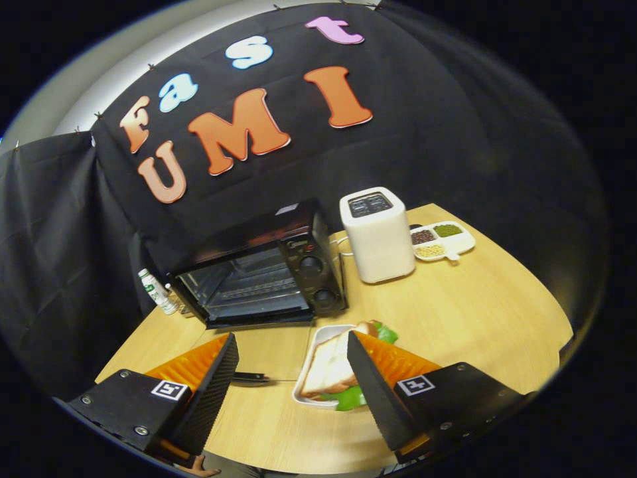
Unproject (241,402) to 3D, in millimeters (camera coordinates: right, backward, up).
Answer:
(-109, -228, -293)

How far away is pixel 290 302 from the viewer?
0.391m

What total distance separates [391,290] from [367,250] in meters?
0.099

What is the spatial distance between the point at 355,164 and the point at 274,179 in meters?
0.280

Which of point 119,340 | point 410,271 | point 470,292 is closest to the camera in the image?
point 470,292

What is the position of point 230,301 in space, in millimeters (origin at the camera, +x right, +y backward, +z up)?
(-191, -432, -157)

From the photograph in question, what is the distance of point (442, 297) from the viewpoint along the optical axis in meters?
0.321

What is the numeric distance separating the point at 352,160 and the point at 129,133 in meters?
1.075

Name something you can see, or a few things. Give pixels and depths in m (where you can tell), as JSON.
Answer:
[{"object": "white tray", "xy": [320, 335], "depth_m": 0.285}, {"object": "black toaster oven", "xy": [265, 269], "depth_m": 0.522}, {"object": "wooden table", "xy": [478, 312]}, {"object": "dark handle", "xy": [250, 378], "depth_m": 0.256}, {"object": "white pop-up toaster", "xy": [378, 232], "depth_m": 0.364}, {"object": "small bottle", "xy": [157, 292], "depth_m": 0.517}]

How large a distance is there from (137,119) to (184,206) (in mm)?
622

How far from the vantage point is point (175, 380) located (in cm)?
6.3

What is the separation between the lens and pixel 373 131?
0.613 meters

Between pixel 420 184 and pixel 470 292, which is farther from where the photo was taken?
pixel 420 184

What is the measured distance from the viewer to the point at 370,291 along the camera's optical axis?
400mm

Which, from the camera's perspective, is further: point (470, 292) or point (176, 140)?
point (176, 140)

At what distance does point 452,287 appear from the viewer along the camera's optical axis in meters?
0.330

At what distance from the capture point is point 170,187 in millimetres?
753

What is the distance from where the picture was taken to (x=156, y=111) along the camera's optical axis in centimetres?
58.7
